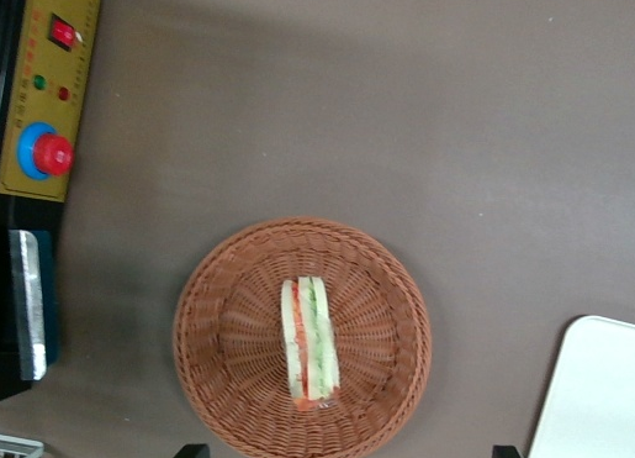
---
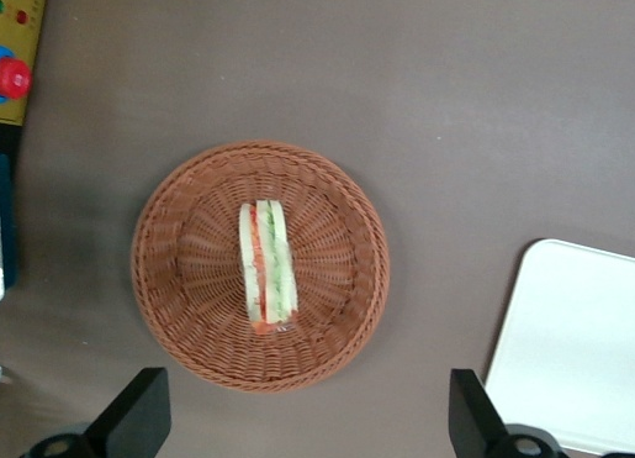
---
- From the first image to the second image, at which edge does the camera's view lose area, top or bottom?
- top
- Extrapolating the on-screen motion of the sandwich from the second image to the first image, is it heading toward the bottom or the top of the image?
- the bottom
